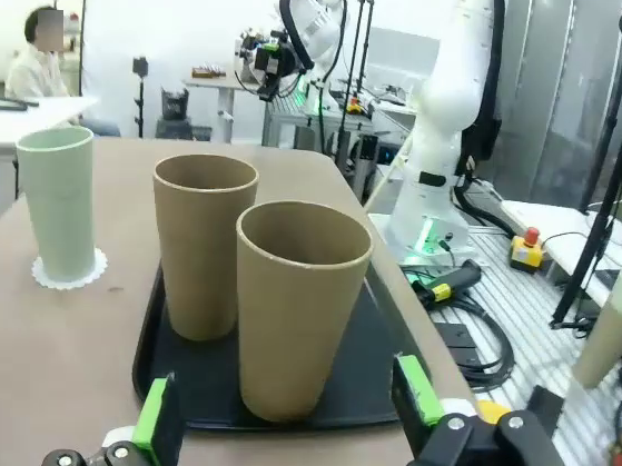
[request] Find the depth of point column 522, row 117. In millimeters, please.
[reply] 3025
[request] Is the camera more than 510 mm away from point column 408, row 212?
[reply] yep
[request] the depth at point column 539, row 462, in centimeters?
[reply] 6.7
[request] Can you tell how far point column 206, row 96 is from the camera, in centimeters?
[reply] 272.5
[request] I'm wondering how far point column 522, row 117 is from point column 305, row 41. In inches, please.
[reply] 115.7
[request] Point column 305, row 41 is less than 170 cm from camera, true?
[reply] yep
